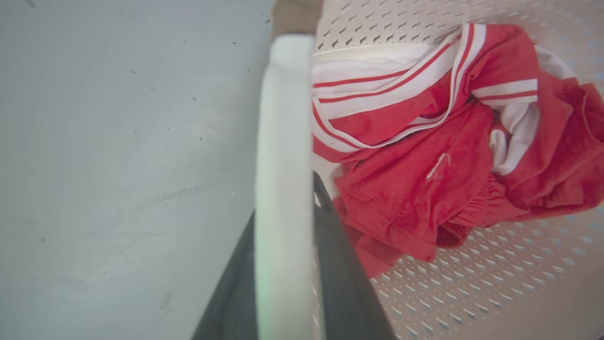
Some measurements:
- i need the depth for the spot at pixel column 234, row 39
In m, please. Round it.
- It's roughly 0.21 m from the lens.
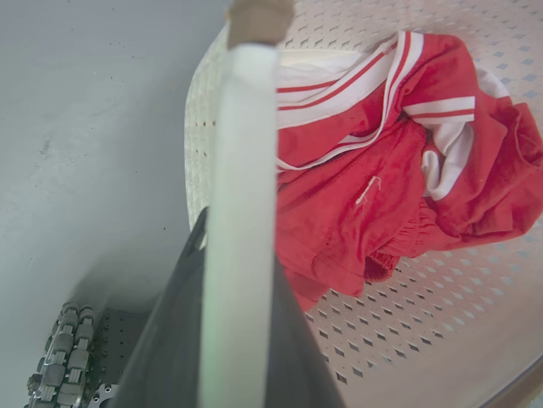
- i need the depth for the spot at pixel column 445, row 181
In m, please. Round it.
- It's roughly 0.22 m from the lens.
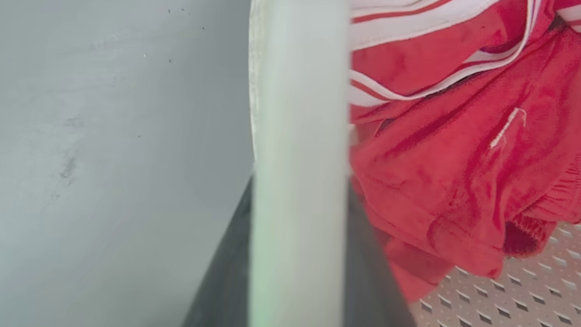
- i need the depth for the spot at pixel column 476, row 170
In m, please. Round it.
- It's roughly 0.20 m from the lens.
